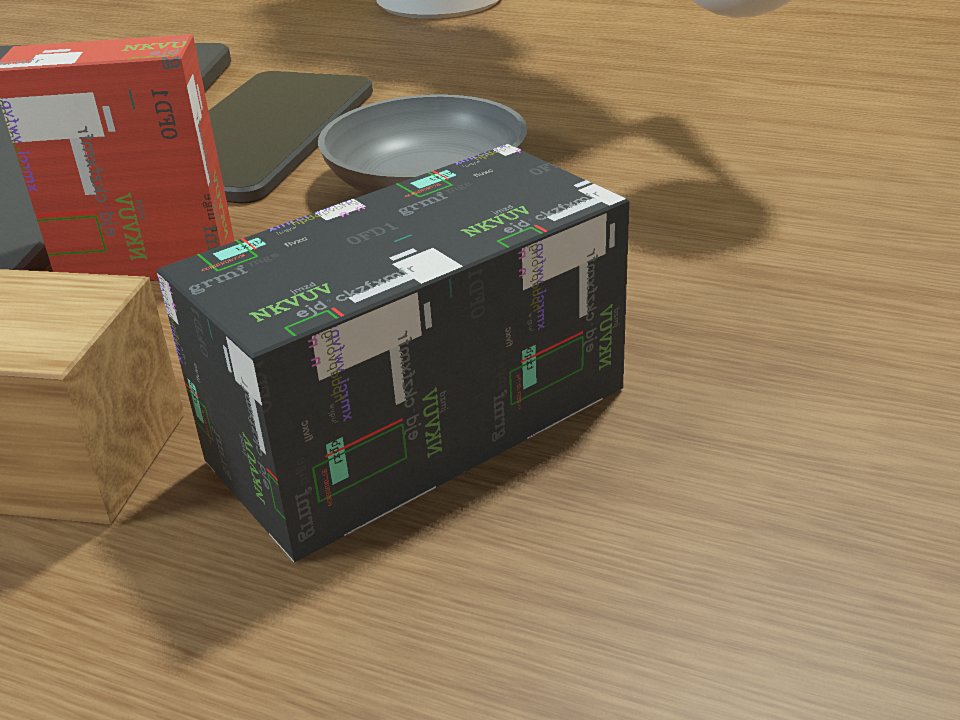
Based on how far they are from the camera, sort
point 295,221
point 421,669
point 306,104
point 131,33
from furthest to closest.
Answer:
point 131,33
point 306,104
point 295,221
point 421,669

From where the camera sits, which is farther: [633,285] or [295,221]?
[633,285]

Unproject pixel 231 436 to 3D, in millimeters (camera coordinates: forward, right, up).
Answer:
(308, -72, -22)

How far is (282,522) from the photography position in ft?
0.98

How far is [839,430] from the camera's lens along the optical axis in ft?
1.12

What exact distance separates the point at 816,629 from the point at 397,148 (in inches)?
13.24

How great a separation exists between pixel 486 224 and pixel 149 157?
16.8cm

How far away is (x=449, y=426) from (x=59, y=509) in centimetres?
12.0

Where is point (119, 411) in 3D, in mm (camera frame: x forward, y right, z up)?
(323, -109, -16)

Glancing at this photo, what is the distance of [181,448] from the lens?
13.86 inches

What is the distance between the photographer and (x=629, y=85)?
1.989ft

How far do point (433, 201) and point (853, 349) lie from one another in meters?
0.16

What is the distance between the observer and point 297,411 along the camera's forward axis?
0.28 meters

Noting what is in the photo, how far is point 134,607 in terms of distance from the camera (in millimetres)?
295

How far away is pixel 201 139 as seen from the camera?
0.42 m

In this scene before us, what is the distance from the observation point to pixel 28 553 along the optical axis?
314 mm

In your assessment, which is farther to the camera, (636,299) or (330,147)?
(330,147)
